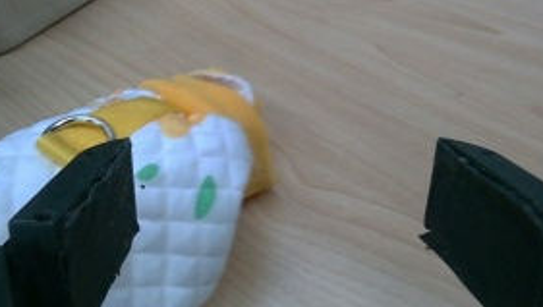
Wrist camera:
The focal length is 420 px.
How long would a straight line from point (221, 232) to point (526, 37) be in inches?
Roughly 8.9 in.
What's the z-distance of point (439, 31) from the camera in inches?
Roughly 10.6 in.
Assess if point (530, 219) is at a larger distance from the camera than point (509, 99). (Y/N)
N.
